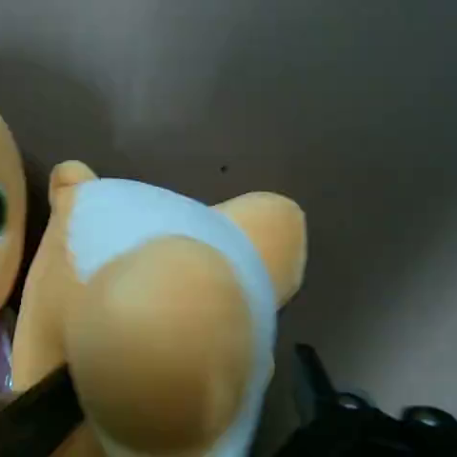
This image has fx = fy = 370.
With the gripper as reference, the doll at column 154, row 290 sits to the left.
